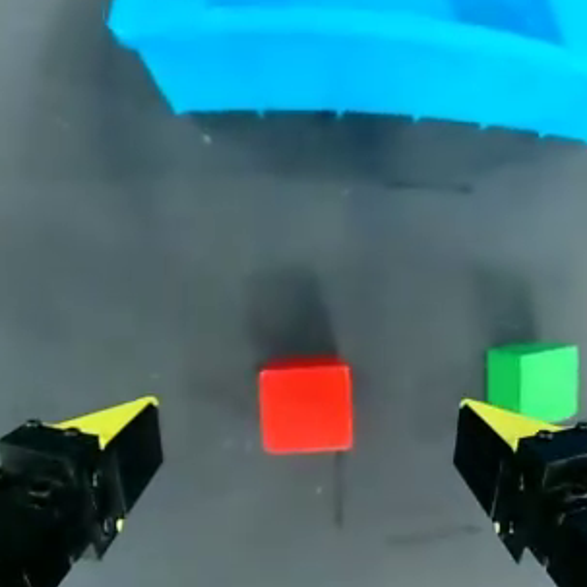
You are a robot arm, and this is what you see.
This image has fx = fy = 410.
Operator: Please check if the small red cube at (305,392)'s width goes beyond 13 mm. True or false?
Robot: true
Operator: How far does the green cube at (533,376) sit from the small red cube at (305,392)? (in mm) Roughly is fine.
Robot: 87 mm
